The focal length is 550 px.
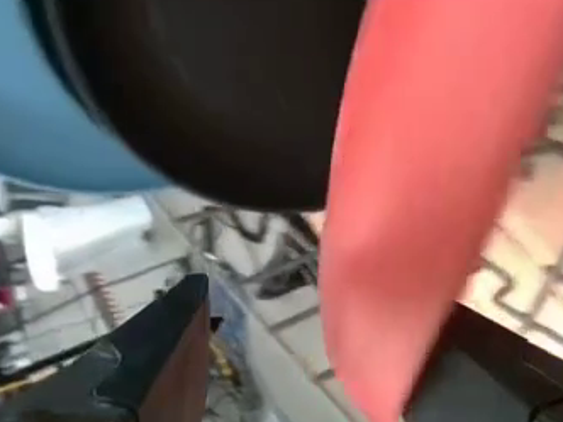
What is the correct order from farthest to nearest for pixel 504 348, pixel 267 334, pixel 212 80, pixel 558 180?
pixel 267 334
pixel 558 180
pixel 212 80
pixel 504 348

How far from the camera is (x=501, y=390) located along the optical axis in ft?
0.228

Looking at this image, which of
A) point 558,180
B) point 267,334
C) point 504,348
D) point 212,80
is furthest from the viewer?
point 267,334

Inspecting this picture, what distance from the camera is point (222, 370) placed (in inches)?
103.60

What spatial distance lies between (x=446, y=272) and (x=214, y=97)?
0.137 metres

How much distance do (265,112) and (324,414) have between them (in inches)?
79.47

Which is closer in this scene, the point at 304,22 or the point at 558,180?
the point at 304,22

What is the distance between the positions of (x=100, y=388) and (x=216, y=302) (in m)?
2.525

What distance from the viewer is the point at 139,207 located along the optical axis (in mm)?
2933

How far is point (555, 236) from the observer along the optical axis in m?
0.272

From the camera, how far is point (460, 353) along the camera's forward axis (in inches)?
3.10

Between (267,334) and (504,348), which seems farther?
(267,334)

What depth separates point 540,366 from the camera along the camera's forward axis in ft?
0.226

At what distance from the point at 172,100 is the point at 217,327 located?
97.81 inches

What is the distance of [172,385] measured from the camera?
0.073m

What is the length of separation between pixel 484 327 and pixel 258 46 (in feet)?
0.474

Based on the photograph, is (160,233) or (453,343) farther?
(160,233)

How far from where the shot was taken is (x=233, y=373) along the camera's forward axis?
2.567m

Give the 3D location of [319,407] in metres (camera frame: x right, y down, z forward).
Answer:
(0.139, 0.732, 2.063)

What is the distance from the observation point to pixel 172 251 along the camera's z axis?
9.194 feet

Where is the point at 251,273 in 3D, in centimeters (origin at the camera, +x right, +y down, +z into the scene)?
(-12.1, 24.9, 219.4)

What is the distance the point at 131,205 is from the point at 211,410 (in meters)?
1.174

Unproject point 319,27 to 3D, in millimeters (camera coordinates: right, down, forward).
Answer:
(14, -67, 200)
